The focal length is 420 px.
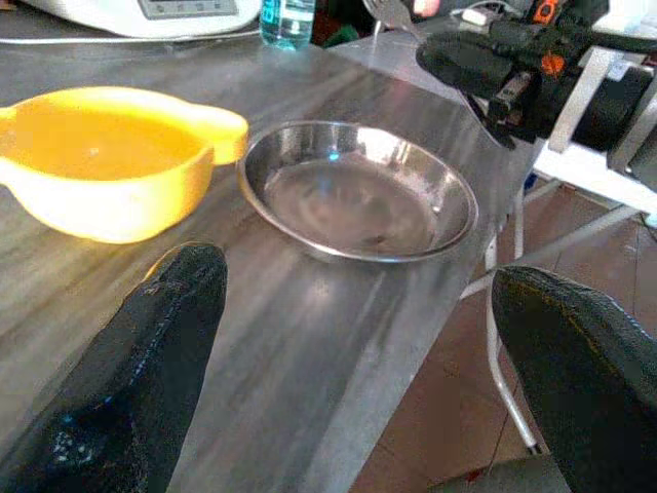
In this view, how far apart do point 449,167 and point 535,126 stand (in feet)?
0.239

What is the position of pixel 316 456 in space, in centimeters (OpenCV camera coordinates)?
(-0.6, 8.8, 17.0)

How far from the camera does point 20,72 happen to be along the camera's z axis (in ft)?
1.214

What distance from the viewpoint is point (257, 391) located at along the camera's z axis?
18.6cm

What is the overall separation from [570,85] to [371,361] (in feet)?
0.619

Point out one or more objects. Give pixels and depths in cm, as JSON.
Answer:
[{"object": "bowl", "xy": [103, 154], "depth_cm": 25.0}, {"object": "plate", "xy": [432, 169], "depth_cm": 32.4}]

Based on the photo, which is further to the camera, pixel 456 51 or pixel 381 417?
pixel 456 51

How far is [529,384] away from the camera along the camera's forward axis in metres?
0.087

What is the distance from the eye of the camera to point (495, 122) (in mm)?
266

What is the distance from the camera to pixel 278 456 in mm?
167

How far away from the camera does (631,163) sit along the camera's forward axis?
0.222 meters

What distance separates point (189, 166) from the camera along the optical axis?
210 mm

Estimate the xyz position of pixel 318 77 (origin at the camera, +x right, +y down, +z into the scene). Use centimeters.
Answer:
(-1.4, -20.2, 50.7)

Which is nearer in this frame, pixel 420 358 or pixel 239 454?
pixel 239 454

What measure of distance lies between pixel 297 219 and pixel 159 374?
0.215 metres

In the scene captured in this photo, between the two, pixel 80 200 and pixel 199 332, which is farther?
pixel 80 200

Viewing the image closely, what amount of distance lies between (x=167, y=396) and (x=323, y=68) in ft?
1.744

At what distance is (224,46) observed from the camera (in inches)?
20.61
